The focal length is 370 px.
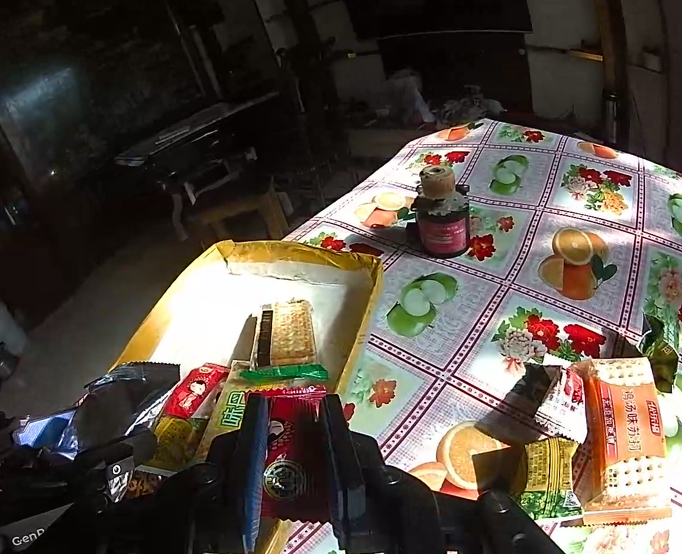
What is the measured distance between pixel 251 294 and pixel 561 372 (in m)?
0.298

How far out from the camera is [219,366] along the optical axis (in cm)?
29.7

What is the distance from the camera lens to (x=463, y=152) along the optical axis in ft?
1.672

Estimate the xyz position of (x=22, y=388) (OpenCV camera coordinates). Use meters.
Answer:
(-1.859, 0.626, 1.452)

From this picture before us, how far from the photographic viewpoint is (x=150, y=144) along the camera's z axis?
1678mm

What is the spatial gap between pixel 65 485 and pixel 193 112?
11.255ft

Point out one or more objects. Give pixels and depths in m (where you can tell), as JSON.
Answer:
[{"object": "red candy packet", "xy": [291, 434], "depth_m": 0.105}, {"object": "orange cracker pack", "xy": [626, 434]}, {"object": "dark jar", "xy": [442, 221], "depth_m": 0.346}, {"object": "small yellow-green packet", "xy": [549, 475], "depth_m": 0.160}]

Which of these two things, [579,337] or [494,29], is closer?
[579,337]

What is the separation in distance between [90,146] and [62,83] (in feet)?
2.019

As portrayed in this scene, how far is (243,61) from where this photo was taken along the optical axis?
9.360 ft

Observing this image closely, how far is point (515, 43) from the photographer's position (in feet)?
5.552

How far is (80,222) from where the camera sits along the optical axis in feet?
7.318

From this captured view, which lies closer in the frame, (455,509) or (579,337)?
(455,509)

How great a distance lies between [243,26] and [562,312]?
338.6 centimetres

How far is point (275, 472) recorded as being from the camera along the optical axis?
3.68 inches

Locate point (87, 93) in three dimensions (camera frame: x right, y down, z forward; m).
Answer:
(-1.919, -1.534, 2.089)

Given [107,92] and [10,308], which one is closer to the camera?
[10,308]

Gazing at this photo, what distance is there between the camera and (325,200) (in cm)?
162.3
